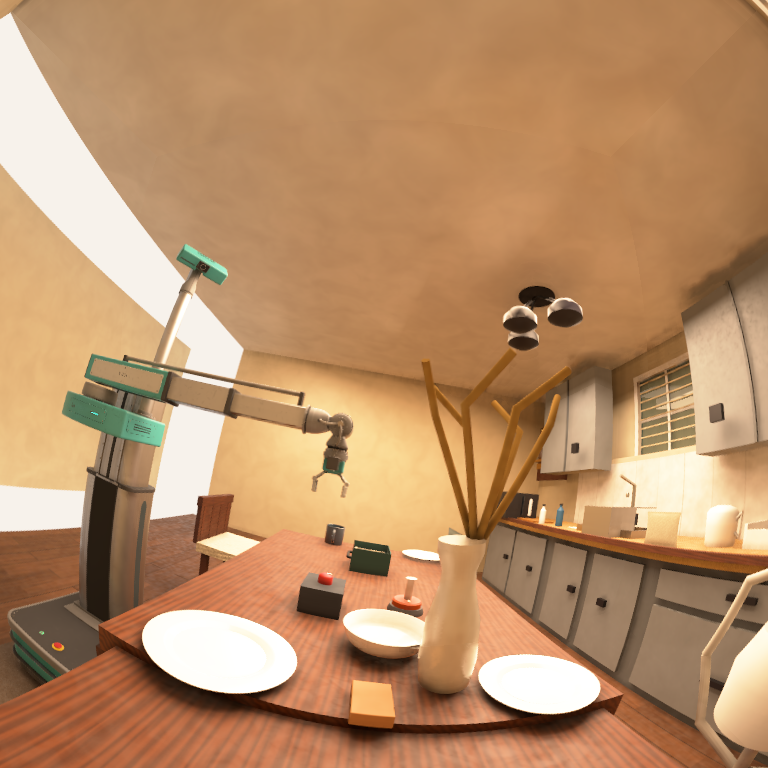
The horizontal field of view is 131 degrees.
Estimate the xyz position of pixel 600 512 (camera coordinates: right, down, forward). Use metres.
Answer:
(1.566, 0.930, 1.958)

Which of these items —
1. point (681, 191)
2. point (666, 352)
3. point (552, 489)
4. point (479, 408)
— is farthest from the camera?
point (479, 408)

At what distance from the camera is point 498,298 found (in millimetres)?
2561

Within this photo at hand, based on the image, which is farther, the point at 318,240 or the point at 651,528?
the point at 318,240

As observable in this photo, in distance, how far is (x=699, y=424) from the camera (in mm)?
1511

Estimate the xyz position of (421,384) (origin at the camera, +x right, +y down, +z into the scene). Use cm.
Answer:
(55.5, 0.7, 495.4)

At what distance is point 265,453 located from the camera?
4562 millimetres

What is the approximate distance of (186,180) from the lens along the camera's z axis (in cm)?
167.9

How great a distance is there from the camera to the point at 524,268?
212.6cm

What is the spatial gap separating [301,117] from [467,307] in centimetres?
201.7

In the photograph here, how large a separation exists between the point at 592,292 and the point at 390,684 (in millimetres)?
2646

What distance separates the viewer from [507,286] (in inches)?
93.62

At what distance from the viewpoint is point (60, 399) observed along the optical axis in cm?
261.1

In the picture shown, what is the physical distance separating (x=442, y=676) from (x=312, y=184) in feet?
7.157

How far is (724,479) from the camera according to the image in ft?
4.485

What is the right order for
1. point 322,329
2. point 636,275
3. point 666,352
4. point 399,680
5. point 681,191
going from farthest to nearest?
1. point 322,329
2. point 666,352
3. point 636,275
4. point 681,191
5. point 399,680

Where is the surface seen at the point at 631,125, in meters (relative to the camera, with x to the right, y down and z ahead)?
(1.105, -1.154, 0.885)

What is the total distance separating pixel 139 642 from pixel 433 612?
0.475 metres

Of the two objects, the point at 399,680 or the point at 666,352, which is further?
the point at 666,352

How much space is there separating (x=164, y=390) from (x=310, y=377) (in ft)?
13.300

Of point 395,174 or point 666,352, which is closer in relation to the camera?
point 395,174

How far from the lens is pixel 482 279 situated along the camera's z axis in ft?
7.769

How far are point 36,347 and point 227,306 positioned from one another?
2357mm
